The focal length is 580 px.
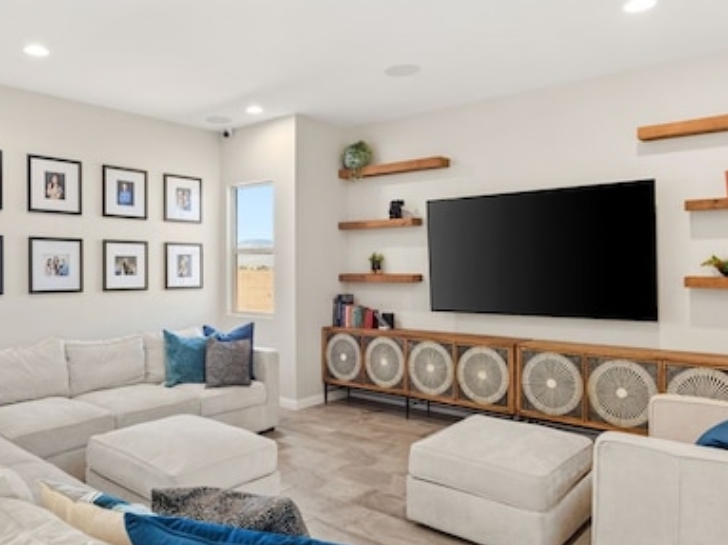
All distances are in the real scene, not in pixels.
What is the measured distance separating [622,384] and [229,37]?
339cm

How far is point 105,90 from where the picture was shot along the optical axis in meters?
4.27

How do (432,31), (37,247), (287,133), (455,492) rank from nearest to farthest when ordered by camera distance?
(455,492), (432,31), (37,247), (287,133)

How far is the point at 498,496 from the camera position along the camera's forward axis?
271 cm

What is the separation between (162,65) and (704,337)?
4096 mm

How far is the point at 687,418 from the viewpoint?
10.4 ft

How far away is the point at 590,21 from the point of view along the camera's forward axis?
3.56 m

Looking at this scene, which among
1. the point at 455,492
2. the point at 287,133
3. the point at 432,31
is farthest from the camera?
the point at 287,133

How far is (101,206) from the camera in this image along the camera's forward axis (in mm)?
4688

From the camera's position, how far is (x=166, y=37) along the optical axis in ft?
11.0

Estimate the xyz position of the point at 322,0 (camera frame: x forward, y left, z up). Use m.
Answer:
(3.04, 0.23, 1.43)

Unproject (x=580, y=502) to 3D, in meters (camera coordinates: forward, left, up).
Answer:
(2.97, -1.01, -1.10)

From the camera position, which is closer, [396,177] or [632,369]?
[632,369]

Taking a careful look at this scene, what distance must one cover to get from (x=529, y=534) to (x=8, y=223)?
13.1 feet

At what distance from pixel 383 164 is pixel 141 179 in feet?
7.44

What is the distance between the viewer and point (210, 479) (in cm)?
264

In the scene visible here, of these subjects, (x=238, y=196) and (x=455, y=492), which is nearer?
(x=455, y=492)

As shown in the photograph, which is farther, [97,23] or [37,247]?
[37,247]

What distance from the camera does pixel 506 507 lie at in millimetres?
2697

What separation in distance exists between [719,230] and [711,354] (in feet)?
2.68

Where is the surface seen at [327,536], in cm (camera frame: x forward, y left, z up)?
(279, 19, -127)

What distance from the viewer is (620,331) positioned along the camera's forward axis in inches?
179

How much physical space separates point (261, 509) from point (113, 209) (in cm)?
423
